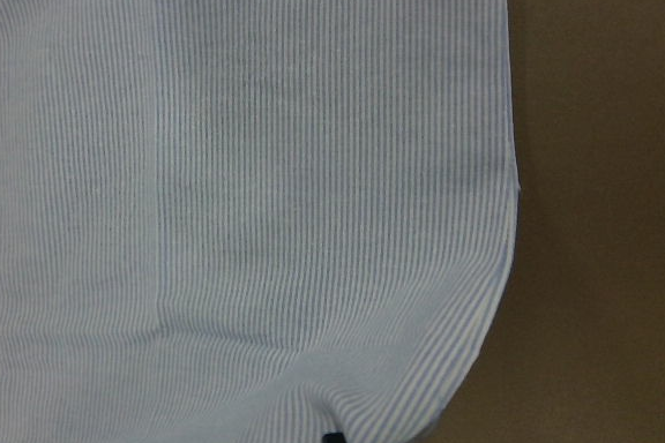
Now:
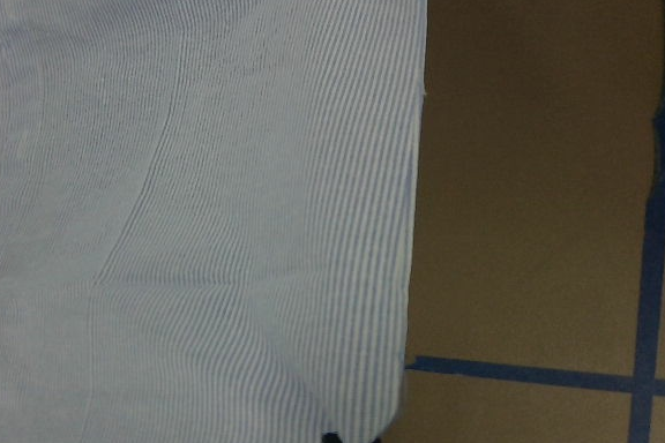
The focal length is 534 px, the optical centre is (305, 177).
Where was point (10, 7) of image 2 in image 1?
out of view
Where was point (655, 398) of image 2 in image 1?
out of view
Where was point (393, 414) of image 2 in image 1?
moved
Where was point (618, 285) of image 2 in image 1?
out of view
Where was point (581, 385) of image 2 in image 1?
out of view
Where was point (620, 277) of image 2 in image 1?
out of view
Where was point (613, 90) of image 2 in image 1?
out of view
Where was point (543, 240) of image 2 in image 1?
out of view
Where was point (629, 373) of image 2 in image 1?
out of view
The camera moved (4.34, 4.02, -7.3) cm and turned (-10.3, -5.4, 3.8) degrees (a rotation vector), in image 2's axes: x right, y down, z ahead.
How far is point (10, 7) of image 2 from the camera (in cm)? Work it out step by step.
In image 1: out of view, so can't triangulate
Estimated depth ≈ 34.3 cm
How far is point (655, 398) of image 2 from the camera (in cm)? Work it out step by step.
In image 1: out of view, so can't triangulate
Estimated depth ≈ 27.6 cm
